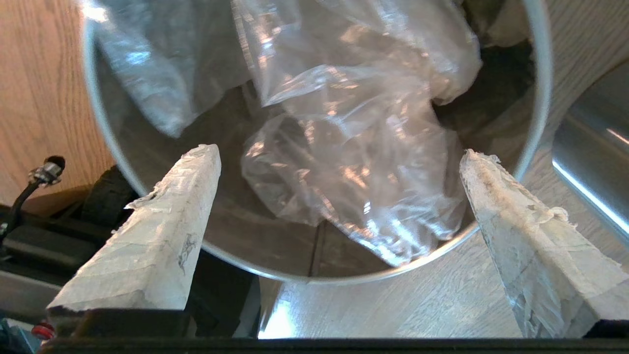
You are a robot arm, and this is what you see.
From this vantage point, how far off is point [498, 308]? Roughly is fine. Tell me briefly.
Answer: Roughly 66 centimetres.
Is point [598, 19] less than 90 centimetres away from where the picture was taken? Write 1 for yes and 0 for no.
Answer: 1
closer to camera: point [585, 164] or point [111, 195]? Answer in a sentence.
Answer: Point [585, 164] is the nearer one.
